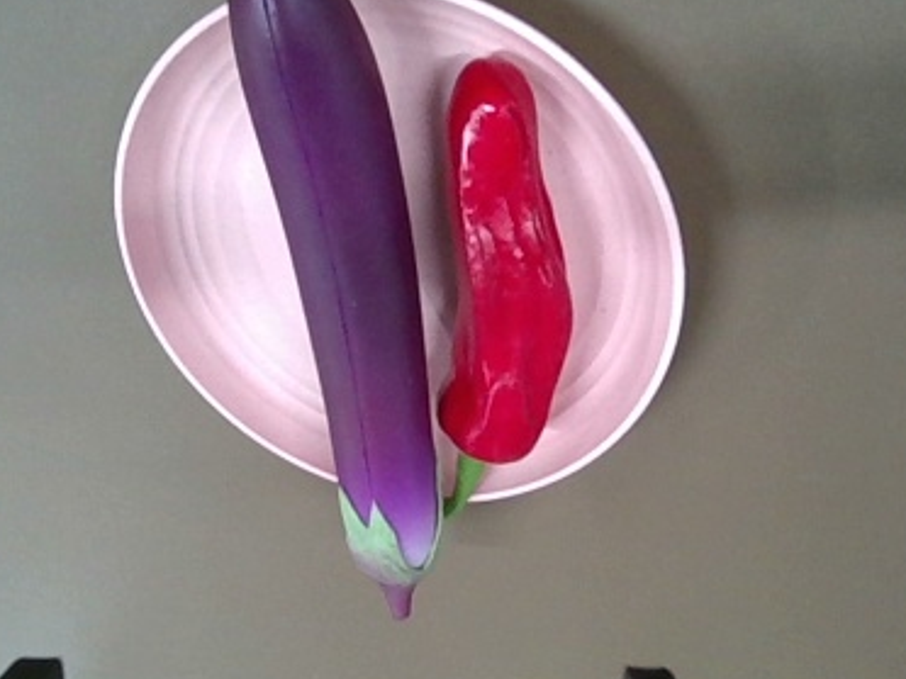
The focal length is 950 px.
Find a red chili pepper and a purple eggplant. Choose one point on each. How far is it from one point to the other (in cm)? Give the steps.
Red chili pepper: pixel (507, 271), depth ≈ 28.2 cm
Purple eggplant: pixel (334, 261), depth ≈ 28.0 cm
Gap across the image ≈ 5.1 cm
Depth gap = 28.2 − 28.0 = 0.2 cm
Distance = √(gap across the image² + depth gap²) = √(5.1² + 0.2²) = 5.1 cm
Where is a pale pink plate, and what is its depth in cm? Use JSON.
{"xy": [200, 232], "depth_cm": 34.6}
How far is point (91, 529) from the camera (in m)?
0.490
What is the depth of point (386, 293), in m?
0.288
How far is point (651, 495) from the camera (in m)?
0.368
